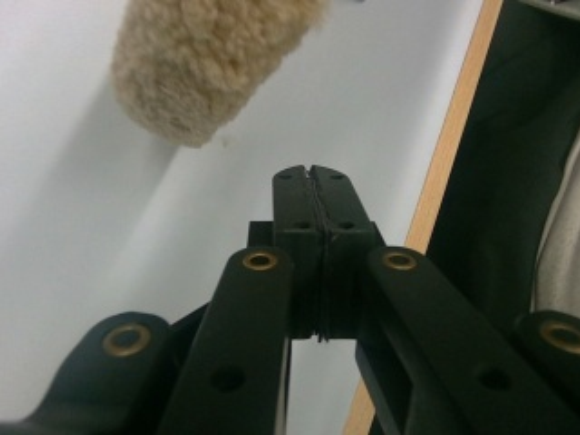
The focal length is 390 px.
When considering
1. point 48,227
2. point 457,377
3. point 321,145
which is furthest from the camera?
point 321,145

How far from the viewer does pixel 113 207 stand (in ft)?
0.47

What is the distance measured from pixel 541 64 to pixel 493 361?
308 millimetres

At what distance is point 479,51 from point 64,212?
0.693 ft

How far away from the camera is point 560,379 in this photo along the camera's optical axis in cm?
5.3

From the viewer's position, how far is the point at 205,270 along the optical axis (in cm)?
14.6

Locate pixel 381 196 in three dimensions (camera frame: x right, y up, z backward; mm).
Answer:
(40, 9, -172)

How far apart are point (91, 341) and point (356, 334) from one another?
0.06 metres

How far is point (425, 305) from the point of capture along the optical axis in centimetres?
6.5

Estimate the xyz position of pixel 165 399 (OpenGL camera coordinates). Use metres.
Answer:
(-0.019, -0.028, -0.059)

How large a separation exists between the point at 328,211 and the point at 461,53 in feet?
0.52

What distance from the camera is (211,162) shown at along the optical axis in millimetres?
155

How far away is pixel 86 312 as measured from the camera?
133mm

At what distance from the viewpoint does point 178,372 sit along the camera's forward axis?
6.4 centimetres

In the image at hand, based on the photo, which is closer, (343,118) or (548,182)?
(343,118)

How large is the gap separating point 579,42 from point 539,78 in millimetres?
46

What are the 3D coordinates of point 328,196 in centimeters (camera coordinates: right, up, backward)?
(1.0, 0.5, -10.1)

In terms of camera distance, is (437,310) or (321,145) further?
(321,145)

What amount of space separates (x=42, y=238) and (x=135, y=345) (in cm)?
9.9

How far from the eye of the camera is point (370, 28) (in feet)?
0.62

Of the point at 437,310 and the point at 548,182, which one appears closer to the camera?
the point at 437,310

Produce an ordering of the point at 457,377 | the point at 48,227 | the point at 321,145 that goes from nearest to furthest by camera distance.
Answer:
the point at 457,377 → the point at 48,227 → the point at 321,145

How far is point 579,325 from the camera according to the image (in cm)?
6.3
